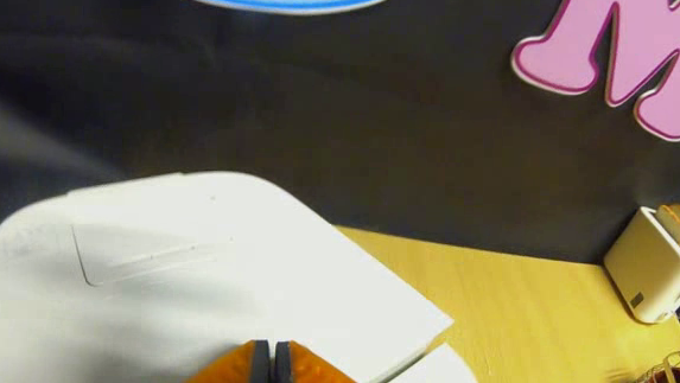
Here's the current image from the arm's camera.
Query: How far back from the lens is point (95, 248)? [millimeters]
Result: Looks like 195 mm.
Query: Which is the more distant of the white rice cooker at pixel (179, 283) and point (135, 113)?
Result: point (135, 113)
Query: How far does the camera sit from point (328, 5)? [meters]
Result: 0.296 m or so.
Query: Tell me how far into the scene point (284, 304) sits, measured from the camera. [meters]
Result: About 0.191 m from the camera.
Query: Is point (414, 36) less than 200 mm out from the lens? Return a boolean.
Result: false
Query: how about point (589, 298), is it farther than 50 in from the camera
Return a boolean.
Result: false
